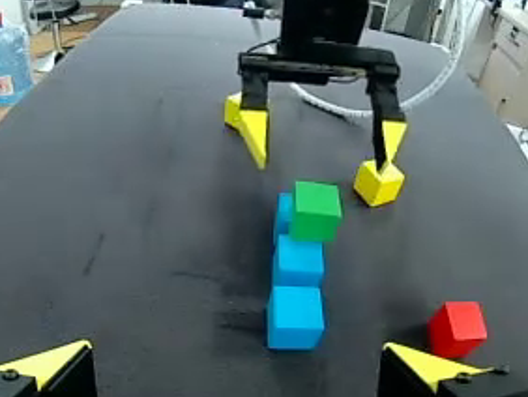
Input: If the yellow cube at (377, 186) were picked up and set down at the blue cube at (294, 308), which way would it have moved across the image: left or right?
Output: Left
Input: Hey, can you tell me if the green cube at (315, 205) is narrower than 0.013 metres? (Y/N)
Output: N
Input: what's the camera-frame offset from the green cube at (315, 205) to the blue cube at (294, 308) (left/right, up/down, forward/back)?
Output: 0.017 metres to the left, 0.062 metres down, 0.024 metres back
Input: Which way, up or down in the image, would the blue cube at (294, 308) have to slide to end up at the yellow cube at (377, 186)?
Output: Up
